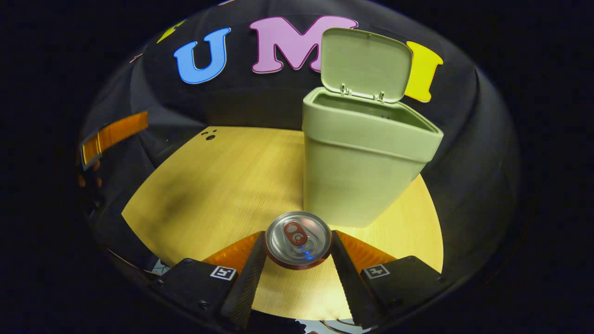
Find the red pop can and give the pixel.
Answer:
(298, 240)

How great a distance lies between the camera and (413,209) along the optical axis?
1.039ft

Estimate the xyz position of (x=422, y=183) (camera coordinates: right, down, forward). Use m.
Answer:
(0.447, 0.047, 0.388)

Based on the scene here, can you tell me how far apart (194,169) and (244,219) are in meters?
0.330

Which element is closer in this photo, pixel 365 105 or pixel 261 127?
pixel 365 105

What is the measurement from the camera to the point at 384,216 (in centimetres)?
31.5

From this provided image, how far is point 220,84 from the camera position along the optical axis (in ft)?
1.468

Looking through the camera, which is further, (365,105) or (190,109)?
(190,109)

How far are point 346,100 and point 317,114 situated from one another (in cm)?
18.3

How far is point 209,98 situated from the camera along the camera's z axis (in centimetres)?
51.8

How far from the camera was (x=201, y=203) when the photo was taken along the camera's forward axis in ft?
1.162

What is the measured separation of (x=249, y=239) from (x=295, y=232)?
0.151 feet

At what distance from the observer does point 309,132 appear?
17.2cm

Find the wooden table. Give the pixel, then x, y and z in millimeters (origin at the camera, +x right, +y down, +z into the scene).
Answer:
[218,185], at (-239, 45, 411)

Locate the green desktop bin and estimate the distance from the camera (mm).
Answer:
[357,172], 186 mm

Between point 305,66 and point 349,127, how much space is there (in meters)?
0.397

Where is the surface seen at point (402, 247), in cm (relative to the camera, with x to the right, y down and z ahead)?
(24.9, 20.3, 24.0)

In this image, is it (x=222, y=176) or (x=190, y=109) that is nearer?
(x=222, y=176)

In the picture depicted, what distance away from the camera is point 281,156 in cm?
51.3

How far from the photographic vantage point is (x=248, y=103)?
0.545 meters
